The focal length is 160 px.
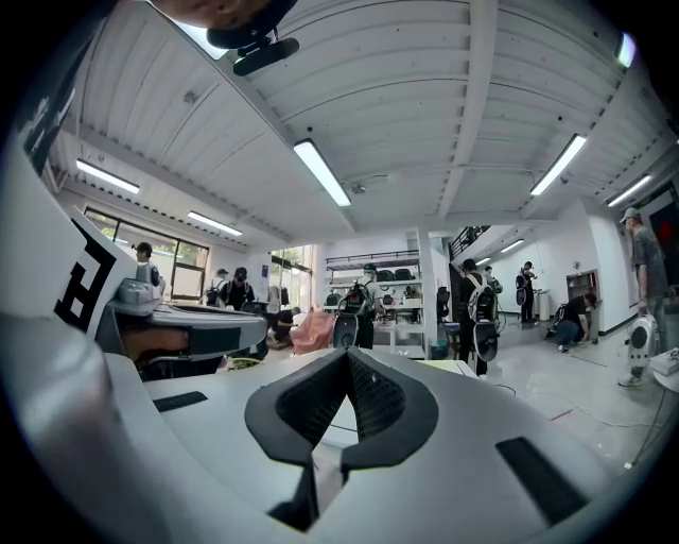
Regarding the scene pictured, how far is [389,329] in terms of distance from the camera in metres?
2.058

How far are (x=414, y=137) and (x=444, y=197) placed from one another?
1.366 m

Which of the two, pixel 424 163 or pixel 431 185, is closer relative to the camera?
pixel 424 163

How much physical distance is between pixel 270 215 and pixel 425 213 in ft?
10.821

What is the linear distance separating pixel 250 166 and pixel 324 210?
1585 mm

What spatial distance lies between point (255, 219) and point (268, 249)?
1.445 m

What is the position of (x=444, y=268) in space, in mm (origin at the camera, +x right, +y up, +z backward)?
(3100, 74, -4584)

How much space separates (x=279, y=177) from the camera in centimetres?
207.9

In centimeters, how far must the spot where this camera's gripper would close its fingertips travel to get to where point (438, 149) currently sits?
238.1

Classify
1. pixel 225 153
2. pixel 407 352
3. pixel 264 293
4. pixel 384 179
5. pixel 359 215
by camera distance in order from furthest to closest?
pixel 264 293, pixel 359 215, pixel 407 352, pixel 384 179, pixel 225 153

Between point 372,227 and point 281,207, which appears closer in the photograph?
point 281,207

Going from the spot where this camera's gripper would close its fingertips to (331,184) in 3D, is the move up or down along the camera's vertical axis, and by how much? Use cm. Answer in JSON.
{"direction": "up", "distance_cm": 110.1}

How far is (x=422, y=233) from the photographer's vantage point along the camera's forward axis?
3.078 meters

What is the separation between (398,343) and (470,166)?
3.476 m

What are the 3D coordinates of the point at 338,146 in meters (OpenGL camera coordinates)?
(-0.082, 1.470, -1.603)

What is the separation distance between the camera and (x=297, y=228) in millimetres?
3829

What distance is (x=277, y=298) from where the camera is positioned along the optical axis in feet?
18.174

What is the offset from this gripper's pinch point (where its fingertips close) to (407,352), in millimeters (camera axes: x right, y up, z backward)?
(1124, -1418, -2481)

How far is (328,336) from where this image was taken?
8.714ft

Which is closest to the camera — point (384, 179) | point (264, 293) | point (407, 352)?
point (384, 179)

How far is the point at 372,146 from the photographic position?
159.3cm

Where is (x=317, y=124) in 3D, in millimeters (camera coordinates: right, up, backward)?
(-295, 1523, -1311)

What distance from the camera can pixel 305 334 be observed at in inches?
109.86

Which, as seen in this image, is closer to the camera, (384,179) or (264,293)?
(384,179)

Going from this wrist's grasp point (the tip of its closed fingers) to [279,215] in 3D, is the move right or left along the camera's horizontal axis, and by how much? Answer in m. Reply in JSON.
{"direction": "left", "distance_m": 1.404}

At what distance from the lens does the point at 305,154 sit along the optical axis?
1331mm

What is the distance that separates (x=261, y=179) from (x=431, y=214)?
10.655ft
